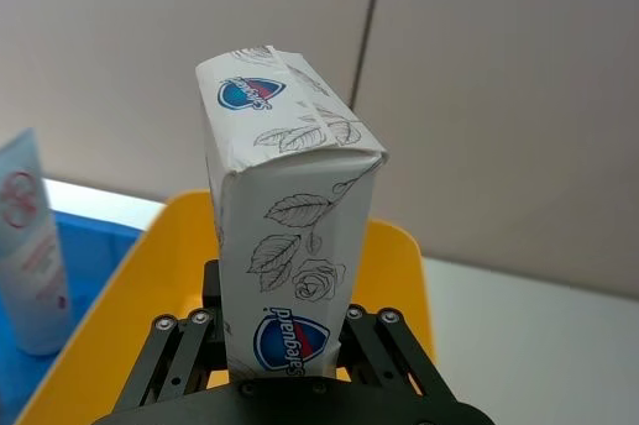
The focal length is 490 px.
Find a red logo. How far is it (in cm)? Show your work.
Location: (19, 192)
Edge pixels: (16, 172), (19, 227)
Size in the image = √((19 − 16)² + (227 − 172)²) = 55 px
Real size ≈ 3.6 cm
Distance from the camera = focal length × real size ÷ size in the image = 490 × 3.6 ÷ 55 = 32.1 cm
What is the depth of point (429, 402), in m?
0.114
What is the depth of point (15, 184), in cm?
30.2
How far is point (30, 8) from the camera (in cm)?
47.0
